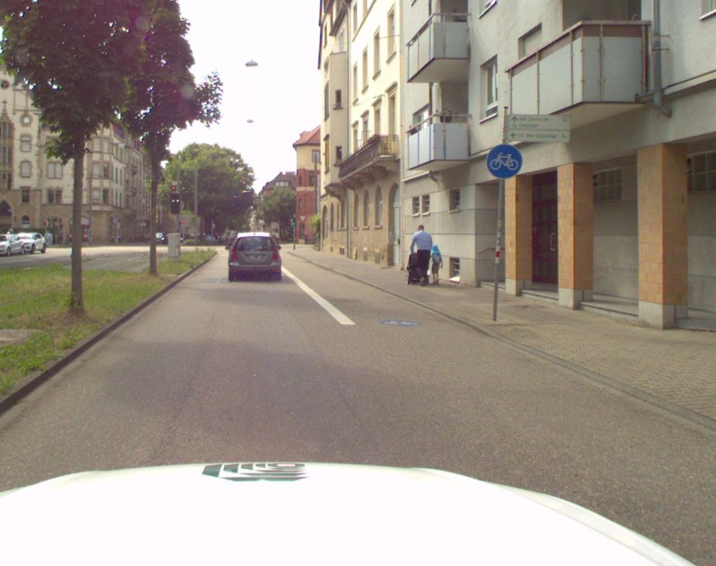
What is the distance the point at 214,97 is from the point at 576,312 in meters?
11.8

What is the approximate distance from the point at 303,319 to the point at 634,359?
4867mm

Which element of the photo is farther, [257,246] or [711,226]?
[257,246]

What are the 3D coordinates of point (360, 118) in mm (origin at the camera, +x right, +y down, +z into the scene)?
(-67, -8917, 34341)

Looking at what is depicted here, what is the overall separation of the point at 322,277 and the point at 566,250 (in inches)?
405

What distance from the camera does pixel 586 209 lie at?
514 inches

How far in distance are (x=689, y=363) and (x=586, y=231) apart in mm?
5384

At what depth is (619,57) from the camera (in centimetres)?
1045

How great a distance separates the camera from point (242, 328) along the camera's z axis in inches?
378

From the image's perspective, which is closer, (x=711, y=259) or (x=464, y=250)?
(x=711, y=259)

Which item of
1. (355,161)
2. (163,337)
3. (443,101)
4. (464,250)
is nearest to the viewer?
(163,337)

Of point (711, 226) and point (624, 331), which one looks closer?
point (624, 331)

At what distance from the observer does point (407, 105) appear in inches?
974

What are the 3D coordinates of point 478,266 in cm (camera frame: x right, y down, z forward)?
(312, -51, 1819)

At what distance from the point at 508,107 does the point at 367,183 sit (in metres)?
20.0

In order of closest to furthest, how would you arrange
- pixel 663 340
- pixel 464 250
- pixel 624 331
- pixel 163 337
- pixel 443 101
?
1. pixel 163 337
2. pixel 663 340
3. pixel 624 331
4. pixel 464 250
5. pixel 443 101

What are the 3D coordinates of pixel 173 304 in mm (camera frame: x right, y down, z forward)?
(-3979, 462, 12946)

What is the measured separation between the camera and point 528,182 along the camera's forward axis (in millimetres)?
15525

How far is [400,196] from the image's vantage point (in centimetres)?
2540

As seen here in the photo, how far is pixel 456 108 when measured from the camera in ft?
68.1

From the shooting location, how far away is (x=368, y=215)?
112 ft

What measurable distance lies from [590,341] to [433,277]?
972 centimetres

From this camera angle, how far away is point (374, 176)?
3130 centimetres
